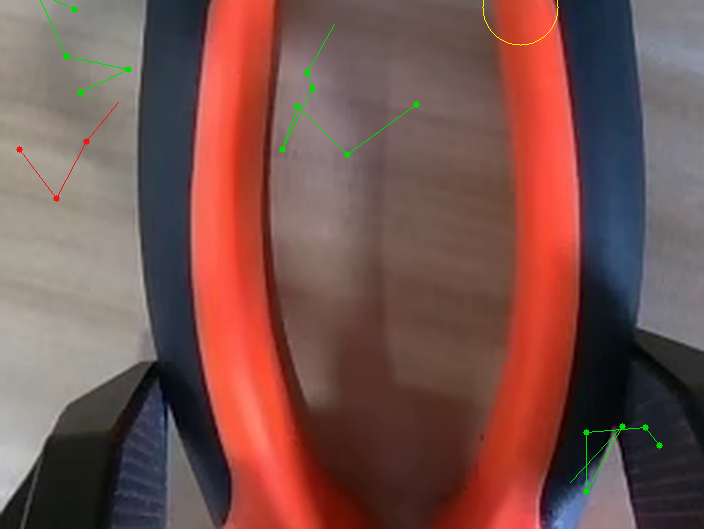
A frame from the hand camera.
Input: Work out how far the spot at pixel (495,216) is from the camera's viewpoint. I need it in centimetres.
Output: Around 12.8 cm.
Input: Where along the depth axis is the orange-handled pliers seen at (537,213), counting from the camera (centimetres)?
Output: Its depth is about 11.3 cm.
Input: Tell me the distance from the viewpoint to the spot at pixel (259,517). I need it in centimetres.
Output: Estimated at 11.3 cm.
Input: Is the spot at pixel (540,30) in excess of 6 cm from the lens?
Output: yes
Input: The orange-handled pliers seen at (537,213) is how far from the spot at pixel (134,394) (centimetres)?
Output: Close to 4.7 cm.
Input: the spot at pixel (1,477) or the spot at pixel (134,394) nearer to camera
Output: Should be the spot at pixel (134,394).
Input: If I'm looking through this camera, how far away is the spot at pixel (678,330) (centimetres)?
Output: It's roughly 12.9 cm from the lens.
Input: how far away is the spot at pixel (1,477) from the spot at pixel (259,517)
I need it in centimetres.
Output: It comes to 5.4 cm.
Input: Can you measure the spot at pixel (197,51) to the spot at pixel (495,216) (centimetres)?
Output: Roughly 4.1 cm in a straight line.
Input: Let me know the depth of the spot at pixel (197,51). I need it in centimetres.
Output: Estimated at 11.3 cm.
